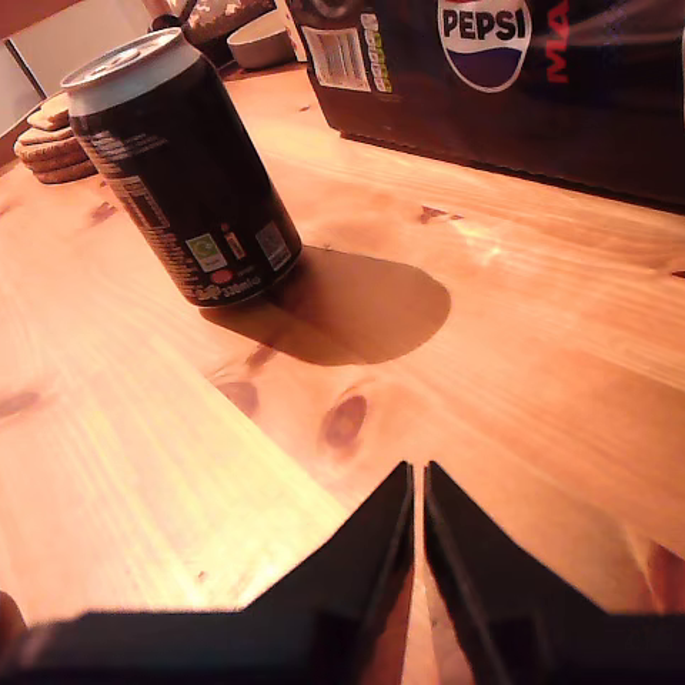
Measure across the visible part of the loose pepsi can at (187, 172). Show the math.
Physical span ≈ 6.3 cm
Edges: (124, 208), (250, 137)
Span in pixels = sqrt((250 - 124)^2 + (208 - 137)^2) = 145 px
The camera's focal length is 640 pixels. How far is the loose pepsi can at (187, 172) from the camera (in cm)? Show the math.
Distance = focal length * physical span / span in pixels = 640 * 6.3 / 145 = 27.8 cm
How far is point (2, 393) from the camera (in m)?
0.324
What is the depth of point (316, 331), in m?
0.277
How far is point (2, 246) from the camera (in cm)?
50.9
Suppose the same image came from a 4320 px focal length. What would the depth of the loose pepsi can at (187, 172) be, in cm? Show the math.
Distance = focal length * physical span / span in pixels = 4320 * 6.3 / 145 = 187.7 cm
